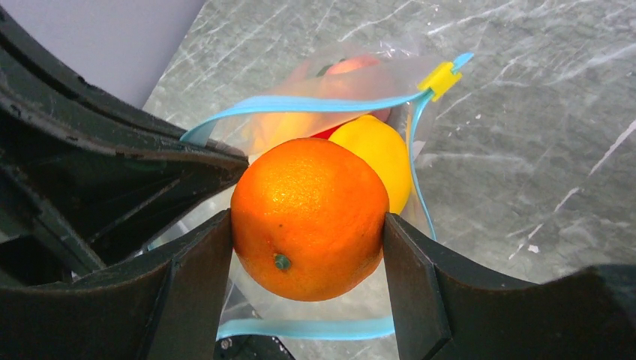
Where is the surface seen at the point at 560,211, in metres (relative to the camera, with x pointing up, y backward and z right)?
(-0.028, -0.276, 0.203)

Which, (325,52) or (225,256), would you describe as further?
(325,52)

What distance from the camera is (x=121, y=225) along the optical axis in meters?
0.14

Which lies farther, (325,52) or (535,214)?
(325,52)

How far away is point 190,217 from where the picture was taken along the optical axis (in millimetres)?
444

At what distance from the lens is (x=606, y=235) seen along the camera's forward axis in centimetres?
26.2

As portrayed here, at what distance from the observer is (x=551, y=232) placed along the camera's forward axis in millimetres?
277

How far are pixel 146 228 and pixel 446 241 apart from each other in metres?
0.26

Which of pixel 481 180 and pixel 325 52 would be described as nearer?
pixel 481 180

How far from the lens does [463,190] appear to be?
0.31m

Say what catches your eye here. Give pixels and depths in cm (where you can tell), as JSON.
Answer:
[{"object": "yellow slider", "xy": [440, 79]}, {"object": "lemon", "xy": [379, 154], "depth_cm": 21.9}]

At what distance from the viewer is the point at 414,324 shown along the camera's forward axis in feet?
0.31

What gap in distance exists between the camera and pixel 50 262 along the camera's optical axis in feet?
0.41

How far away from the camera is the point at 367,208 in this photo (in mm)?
134

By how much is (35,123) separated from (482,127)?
1.044 ft

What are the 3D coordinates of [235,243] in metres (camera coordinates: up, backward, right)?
(-0.028, -0.141, -0.039)

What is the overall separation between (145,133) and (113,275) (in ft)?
0.23

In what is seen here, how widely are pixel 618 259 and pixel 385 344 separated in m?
0.21
